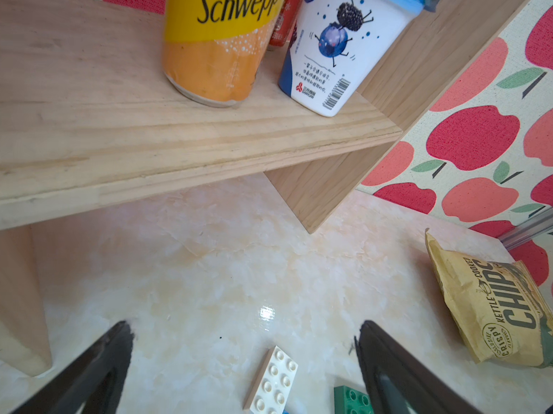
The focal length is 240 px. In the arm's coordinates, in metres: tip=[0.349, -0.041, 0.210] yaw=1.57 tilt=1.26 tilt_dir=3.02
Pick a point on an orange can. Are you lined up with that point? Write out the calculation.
Orange can: pixel (219, 21)
Spot straight below the gripper: (174, 397)
Gap right in the picture ≈ -0.039 m (as if seen from straight overhead; perspective puts the point's pixel right of the landing spot)
Gap up in the picture ≈ 0.117 m
Picture right, in the arm's axes = (cos(yaw), sin(yaw)) = (cos(1.57), sin(1.57)) = (0.001, 1.000)
Picture up, in the arm's axes = (-sin(yaw), cos(yaw)) = (-1.000, 0.001)
Move = gap right × picture right + gap up × picture up = -0.039 × (0.001, 1.000) + 0.117 × (-1.000, 0.001) = (-0.117, -0.039) m
Target = tip + move = (0.349, -0.041) + (-0.117, -0.039) = (0.232, -0.080) m
Distance to move = √((-0.117)² + (-0.039)²) = 0.123 m
Lined up (within 0.02 m)? 0.123 ≥ 0.02, so no
